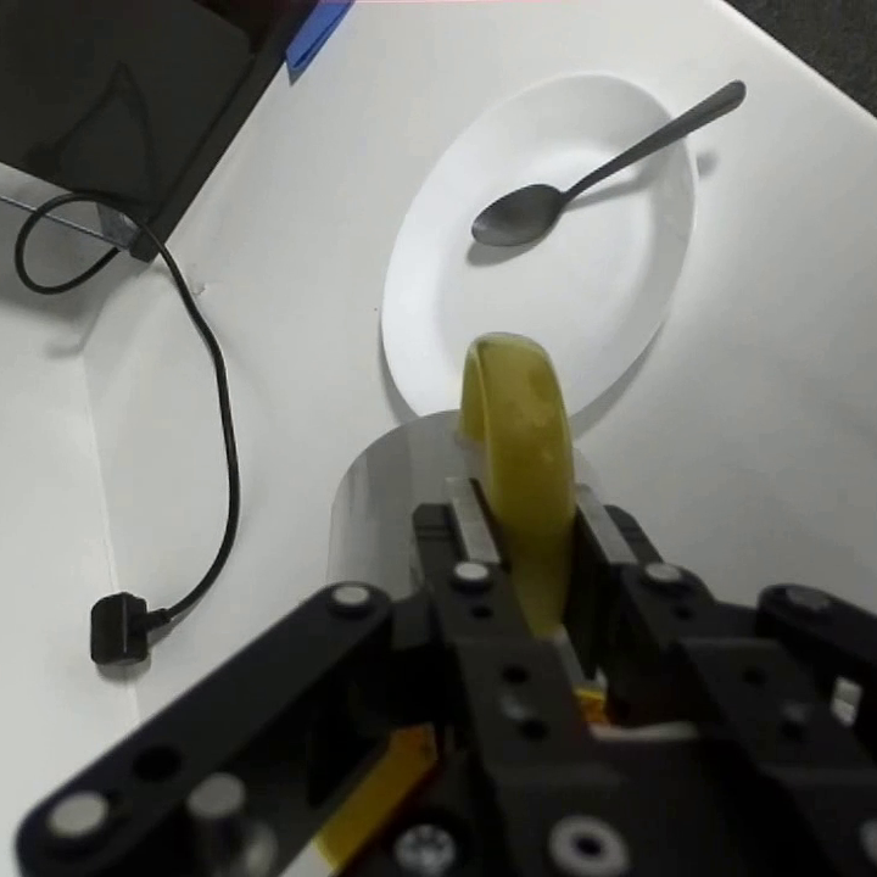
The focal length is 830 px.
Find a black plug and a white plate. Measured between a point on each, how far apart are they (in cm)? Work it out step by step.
Black plug: pixel (119, 613), depth ≈ 59.6 cm
White plate: pixel (575, 294), depth ≈ 39.9 cm
Offset across the image ≈ 33.5 cm
Depth offset = 59.6 - 39.9 = 19.7 cm
Straight-line distance = √(offset across the image² + depth offset²) = √(33.5² + 19.7²) = 38.9 cm
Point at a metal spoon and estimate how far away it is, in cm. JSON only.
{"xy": [520, 214], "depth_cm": 42.2}
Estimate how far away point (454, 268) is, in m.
0.46
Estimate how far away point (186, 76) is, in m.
0.65
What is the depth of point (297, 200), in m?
0.61
